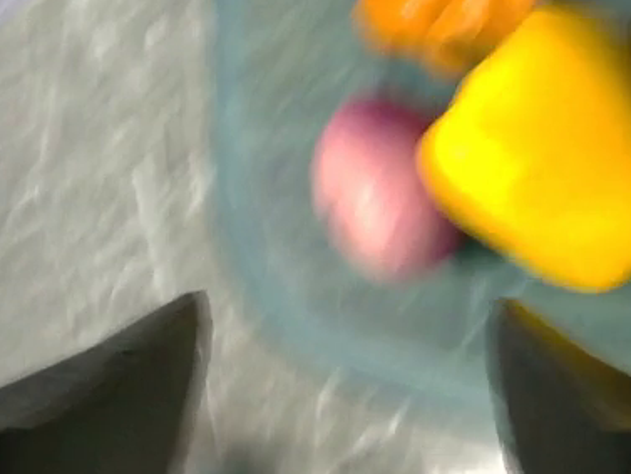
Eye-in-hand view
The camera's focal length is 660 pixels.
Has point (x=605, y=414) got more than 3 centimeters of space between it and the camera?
yes
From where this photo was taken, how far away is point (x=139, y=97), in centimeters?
45.4
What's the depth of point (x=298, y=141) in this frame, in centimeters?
35.8
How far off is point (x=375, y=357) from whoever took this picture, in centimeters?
33.2
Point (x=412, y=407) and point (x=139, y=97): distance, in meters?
0.277
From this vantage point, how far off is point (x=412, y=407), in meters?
0.319
